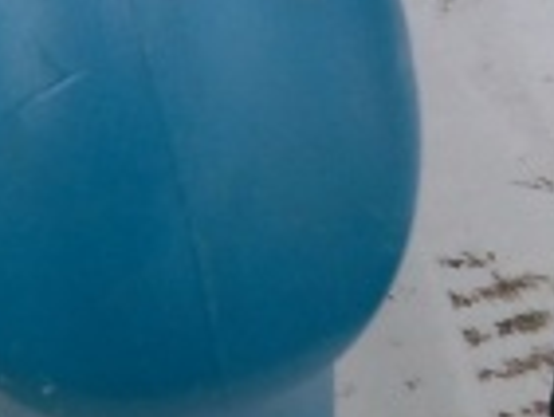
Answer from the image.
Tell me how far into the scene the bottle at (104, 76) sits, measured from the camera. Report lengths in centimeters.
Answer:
6.0 cm from the camera.
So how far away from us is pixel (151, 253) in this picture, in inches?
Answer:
It's about 2.5 in away.
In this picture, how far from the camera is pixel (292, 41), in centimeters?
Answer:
The depth is 6.4 cm.
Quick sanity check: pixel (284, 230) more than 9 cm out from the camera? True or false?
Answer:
False
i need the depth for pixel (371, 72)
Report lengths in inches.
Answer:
Depth: 2.7 in.
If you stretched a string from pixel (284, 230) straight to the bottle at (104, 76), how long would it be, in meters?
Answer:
I'd say 0.017 m.
